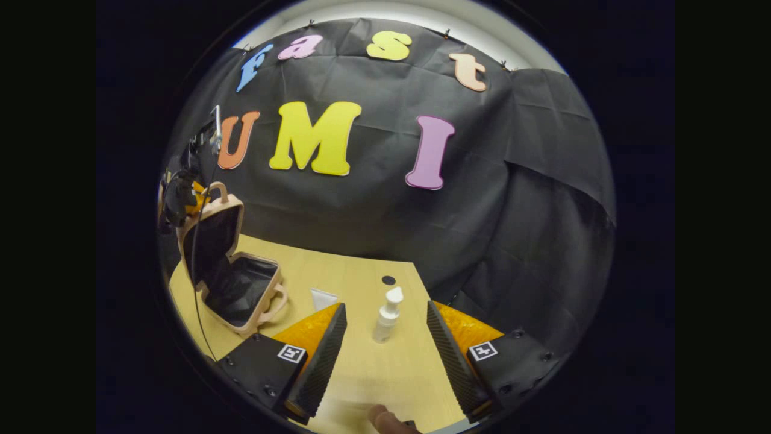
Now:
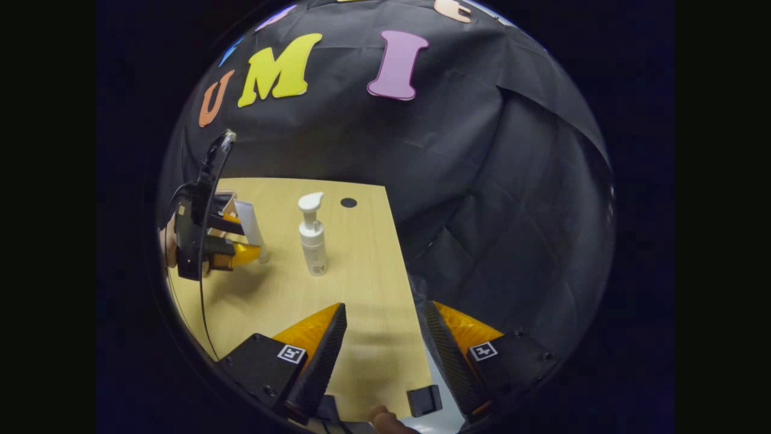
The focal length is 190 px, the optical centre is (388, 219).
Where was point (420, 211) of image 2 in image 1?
[442, 280]
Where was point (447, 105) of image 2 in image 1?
[465, 188]
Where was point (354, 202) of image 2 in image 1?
[393, 280]
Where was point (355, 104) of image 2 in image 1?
[393, 194]
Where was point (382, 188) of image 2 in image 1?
[411, 264]
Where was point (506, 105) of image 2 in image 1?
[512, 178]
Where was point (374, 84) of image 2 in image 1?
[411, 175]
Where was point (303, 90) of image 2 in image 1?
[346, 172]
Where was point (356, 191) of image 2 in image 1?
[391, 268]
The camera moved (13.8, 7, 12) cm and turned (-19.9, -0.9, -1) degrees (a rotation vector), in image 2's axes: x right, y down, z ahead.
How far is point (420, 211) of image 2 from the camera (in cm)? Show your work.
Match in image 1: (442, 280)
Lens distortion: too large to triangulate
Estimated depth ≈ 84.4 cm
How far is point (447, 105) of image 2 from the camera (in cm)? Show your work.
Match in image 1: (465, 188)
Lens distortion: too large to triangulate
Estimated depth ≈ 54.2 cm
